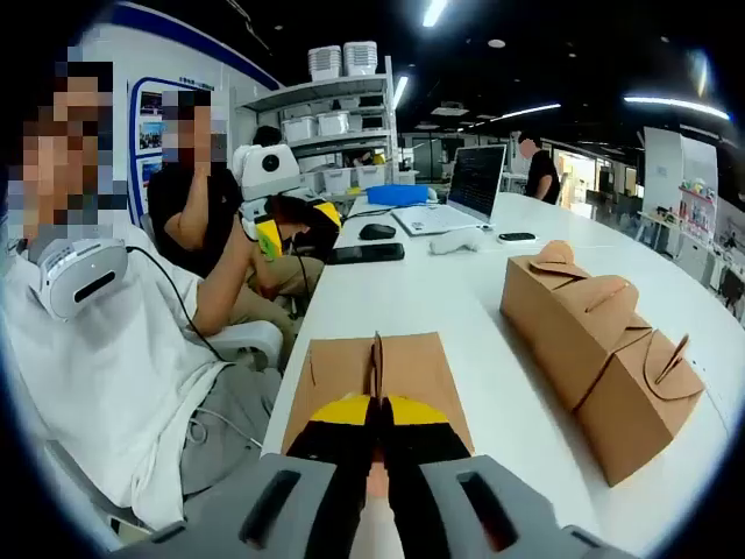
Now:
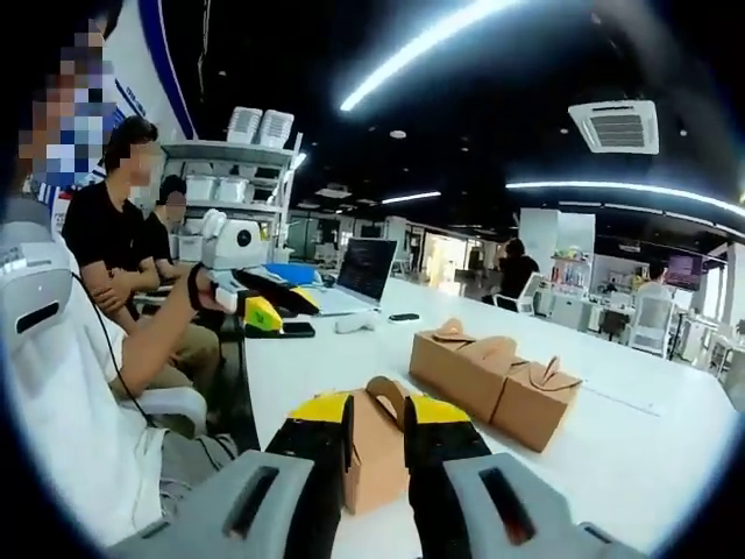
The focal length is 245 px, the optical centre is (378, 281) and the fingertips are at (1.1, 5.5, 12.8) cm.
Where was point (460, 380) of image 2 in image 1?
[554, 336]
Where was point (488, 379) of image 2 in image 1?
[588, 346]
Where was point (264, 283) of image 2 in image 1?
[297, 205]
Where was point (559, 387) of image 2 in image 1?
[675, 396]
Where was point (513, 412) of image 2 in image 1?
[605, 417]
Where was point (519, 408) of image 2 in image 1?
[615, 413]
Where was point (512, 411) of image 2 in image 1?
[604, 415]
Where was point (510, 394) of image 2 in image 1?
[609, 384]
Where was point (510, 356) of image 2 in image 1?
[628, 314]
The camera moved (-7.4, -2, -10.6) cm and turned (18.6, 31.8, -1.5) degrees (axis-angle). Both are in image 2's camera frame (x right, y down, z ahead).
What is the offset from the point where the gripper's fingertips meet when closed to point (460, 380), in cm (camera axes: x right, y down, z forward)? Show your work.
Match in image 1: (554, 336)
Lens distortion: too large to triangulate
Depth by eye ≈ 33.6 cm
Right of the camera ≈ 12.5 cm
Down from the camera ≈ 14.9 cm
Offset = (right, down, depth) - fingertips = (12.5, 14.9, 33.6) - (1.1, 5.5, 12.8) = (11.4, 9.4, 20.8) cm
Between the fingers? no
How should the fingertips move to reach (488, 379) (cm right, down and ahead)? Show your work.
Match in image 1: (588, 346)
Lens distortion: too large to triangulate
Depth by eye ≈ 29.3 cm
Right of the camera ≈ 15.1 cm
Down from the camera ≈ 13.3 cm
Offset = (right, down, depth) - fingertips = (15.1, 13.3, 29.3) - (1.1, 5.5, 12.8) = (14.0, 7.8, 16.5) cm
Between the fingers? no
